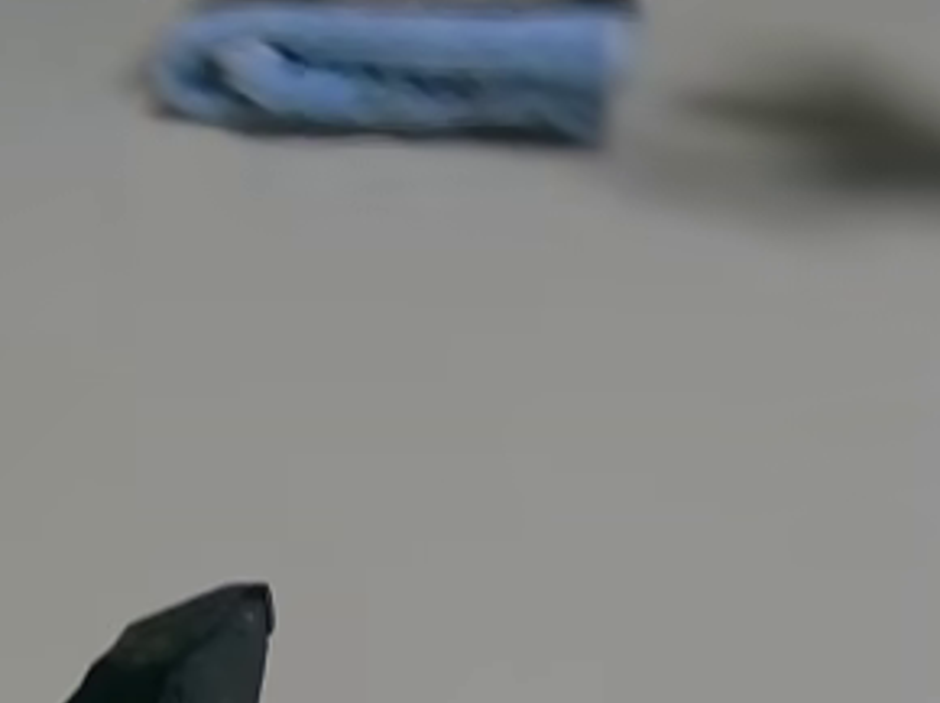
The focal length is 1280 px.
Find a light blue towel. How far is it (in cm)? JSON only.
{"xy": [241, 66], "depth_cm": 42.5}
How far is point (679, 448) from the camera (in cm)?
30.4
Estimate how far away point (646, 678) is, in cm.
24.3
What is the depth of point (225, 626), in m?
0.107
